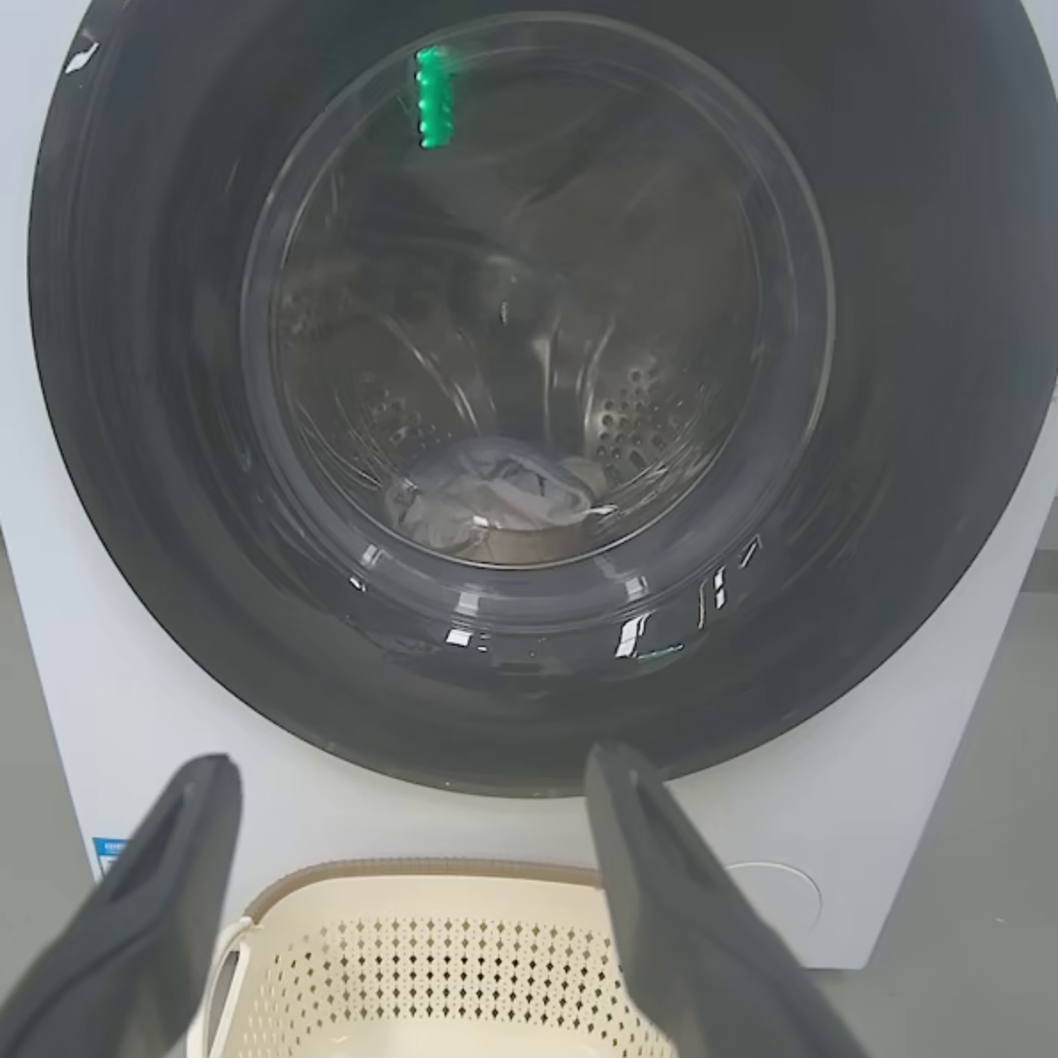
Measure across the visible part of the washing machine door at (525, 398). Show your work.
True span ≈ 46.0 cm
Endpoints: (45, 398), (1046, 398)
Apparent span = 1046 − 45 = 1001 px
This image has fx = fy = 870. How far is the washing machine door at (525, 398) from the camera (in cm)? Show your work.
Depth = focal length × true span / apparent span = 870 × 46.0 / 1001 = 40.0 cm
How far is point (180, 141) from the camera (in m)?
0.369
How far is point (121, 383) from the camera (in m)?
0.411
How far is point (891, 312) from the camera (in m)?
0.382
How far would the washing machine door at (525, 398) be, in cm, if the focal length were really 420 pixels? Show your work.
Depth = focal length × true span / apparent span = 420 × 46.0 / 1001 = 19.3 cm
